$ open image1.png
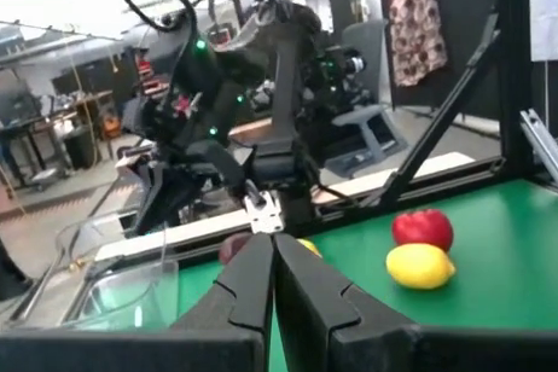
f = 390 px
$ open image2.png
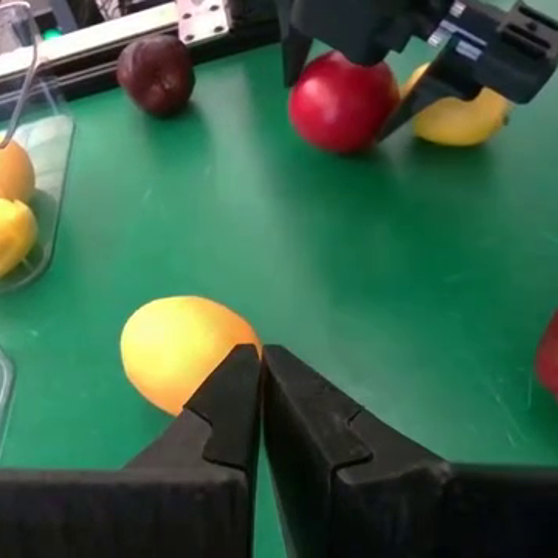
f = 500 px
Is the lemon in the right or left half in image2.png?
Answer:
left
